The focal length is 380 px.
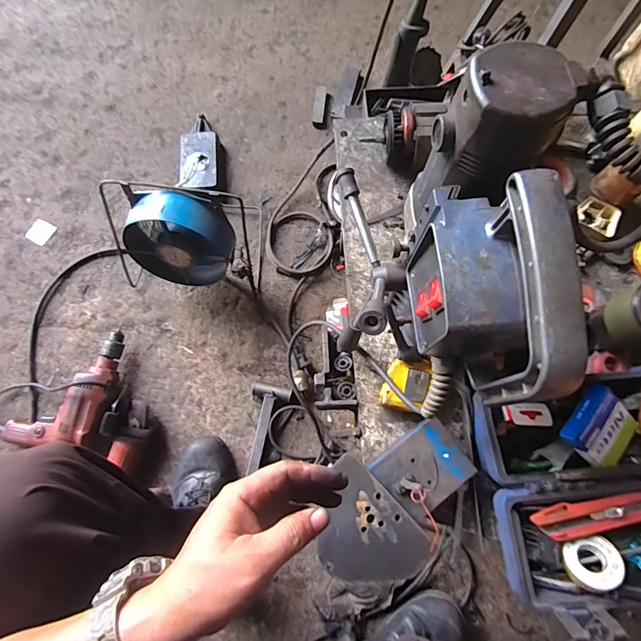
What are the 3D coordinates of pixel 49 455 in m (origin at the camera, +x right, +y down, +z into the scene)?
(-0.251, 0.125, 0.354)

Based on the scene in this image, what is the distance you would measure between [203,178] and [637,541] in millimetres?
1016

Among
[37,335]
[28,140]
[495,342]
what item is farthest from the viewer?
[28,140]

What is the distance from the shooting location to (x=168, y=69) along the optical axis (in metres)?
1.090

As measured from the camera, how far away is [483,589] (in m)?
0.718

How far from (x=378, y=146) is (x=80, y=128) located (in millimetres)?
868

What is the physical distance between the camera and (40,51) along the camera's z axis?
1.087m

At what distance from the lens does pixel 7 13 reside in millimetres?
1104

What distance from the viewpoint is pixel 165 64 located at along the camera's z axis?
3.595ft

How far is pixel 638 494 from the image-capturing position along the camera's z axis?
41.6 cm

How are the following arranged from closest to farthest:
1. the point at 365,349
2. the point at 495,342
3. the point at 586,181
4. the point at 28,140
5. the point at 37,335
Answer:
the point at 495,342
the point at 365,349
the point at 586,181
the point at 37,335
the point at 28,140

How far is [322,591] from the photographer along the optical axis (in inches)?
27.68

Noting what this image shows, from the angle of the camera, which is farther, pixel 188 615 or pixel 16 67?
pixel 16 67

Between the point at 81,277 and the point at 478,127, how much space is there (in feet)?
3.059

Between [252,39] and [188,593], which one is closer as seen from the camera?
[188,593]

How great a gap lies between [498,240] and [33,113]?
4.204 feet

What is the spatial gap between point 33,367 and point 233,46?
1.011 m

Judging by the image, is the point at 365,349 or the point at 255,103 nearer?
the point at 365,349

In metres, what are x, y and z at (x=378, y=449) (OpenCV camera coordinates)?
(0.077, 0.172, 0.508)

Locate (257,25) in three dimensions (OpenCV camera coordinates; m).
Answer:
(-0.187, -0.879, 1.135)

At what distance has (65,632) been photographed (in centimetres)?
26.1

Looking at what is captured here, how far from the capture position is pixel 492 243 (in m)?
0.302

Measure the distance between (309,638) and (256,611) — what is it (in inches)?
4.21
